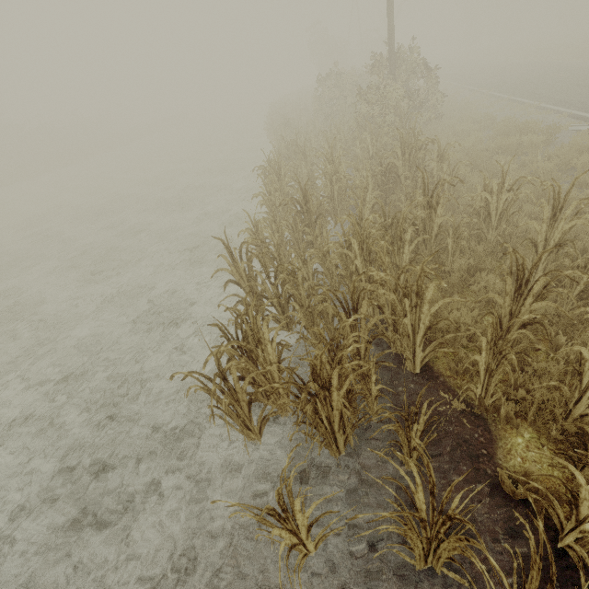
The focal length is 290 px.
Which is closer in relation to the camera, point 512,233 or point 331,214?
point 512,233

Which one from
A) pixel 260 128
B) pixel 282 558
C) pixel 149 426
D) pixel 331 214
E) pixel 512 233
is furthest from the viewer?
pixel 260 128

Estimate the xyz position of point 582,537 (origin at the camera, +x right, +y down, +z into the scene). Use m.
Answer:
(2.31, 1.96, 2.37)

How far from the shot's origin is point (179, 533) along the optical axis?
3.37 m

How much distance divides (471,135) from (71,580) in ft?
47.5

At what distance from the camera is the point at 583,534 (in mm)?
2170

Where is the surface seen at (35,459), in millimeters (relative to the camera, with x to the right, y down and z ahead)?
(-3993, 2546, 4539)

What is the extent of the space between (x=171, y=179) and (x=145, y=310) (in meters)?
14.8

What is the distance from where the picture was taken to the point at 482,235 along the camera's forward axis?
588 centimetres

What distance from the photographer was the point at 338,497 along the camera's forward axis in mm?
3287

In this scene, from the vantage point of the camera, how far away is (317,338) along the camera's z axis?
15.8 feet

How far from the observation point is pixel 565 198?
398 centimetres

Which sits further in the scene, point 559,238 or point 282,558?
point 559,238

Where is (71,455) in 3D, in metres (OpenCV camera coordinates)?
(-3.39, 2.44, 4.47)

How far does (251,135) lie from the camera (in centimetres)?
2805

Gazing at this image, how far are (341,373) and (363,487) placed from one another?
55.2 inches

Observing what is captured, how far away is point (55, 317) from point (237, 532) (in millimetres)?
7662

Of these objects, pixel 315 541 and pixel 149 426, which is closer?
pixel 315 541

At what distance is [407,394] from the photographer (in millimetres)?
4012

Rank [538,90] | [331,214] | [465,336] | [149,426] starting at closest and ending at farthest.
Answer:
1. [465,336]
2. [149,426]
3. [331,214]
4. [538,90]

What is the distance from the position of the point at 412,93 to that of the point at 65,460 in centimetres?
1614

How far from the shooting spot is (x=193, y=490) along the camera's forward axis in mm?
3703
